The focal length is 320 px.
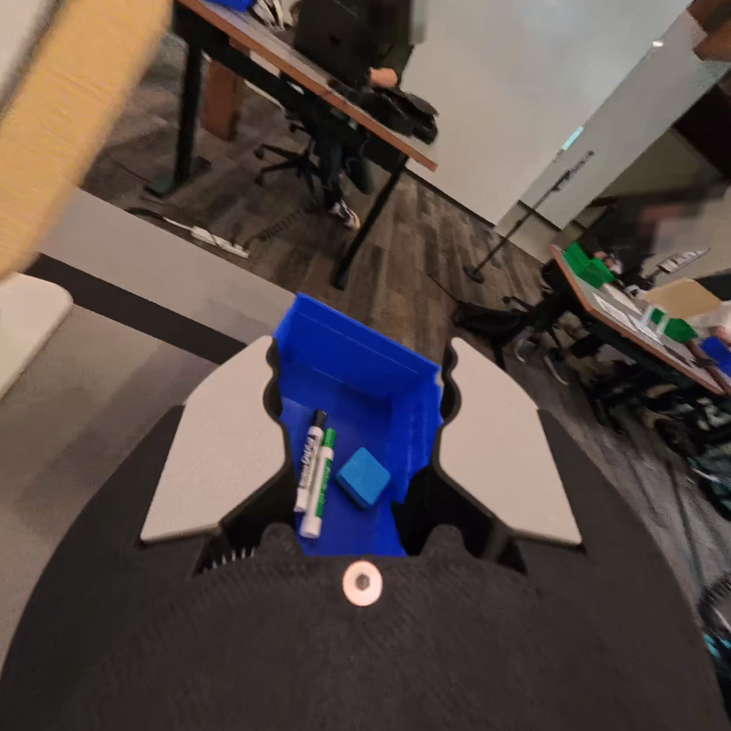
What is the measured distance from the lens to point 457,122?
357.3 cm

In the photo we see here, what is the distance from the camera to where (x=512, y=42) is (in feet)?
10.131

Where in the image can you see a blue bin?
(353,357)

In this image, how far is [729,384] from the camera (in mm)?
2045

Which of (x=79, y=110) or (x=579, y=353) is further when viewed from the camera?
(x=579, y=353)

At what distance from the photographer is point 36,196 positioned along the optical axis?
0.168 metres

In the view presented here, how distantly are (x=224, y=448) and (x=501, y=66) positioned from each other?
4.610 m

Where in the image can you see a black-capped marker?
(311, 457)

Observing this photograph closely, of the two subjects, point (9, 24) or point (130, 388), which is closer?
point (9, 24)

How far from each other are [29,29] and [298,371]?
1.132ft

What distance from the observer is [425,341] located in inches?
79.89

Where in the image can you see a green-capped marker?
(321, 480)

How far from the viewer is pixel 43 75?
0.162 metres

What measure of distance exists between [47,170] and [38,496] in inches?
9.39

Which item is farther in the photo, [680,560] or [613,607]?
[680,560]

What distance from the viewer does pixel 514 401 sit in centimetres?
9.3

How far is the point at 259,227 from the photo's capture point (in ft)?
6.173

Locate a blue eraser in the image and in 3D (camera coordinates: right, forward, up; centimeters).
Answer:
(364, 477), at (-0.2, 36.2, -12.3)

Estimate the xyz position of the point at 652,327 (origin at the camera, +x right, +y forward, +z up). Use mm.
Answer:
(1805, 2039, 246)

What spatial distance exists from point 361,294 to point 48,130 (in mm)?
1863

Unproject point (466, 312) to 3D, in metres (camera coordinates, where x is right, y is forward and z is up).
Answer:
(0.732, 2.340, 0.394)
